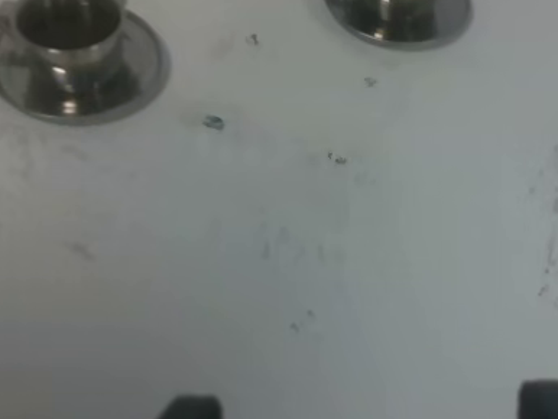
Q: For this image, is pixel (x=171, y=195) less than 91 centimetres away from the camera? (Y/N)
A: Y
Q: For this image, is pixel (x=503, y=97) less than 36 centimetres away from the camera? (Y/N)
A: N
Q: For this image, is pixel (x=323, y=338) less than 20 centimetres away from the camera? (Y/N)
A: N
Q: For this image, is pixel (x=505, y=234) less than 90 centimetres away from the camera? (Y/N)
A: Y
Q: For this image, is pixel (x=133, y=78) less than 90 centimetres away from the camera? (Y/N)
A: Y
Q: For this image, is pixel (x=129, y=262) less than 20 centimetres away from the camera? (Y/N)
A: N
